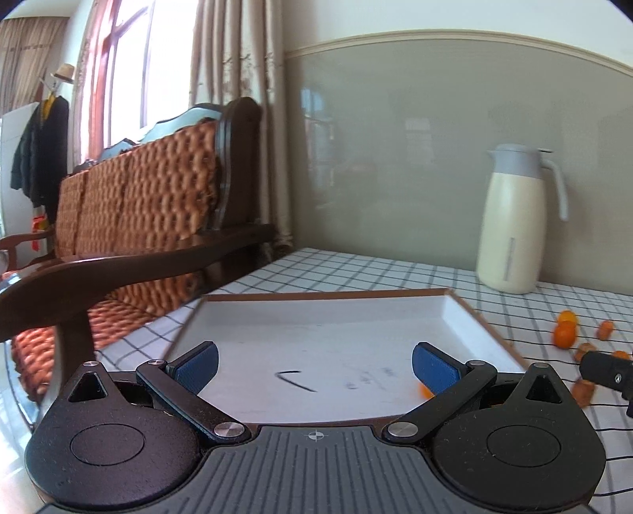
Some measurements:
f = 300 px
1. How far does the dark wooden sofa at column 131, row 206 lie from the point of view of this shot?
81.5cm
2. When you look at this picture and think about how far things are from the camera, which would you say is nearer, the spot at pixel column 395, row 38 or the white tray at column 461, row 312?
the white tray at column 461, row 312
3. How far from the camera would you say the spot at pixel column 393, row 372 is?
28.7cm
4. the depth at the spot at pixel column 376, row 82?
59.1cm
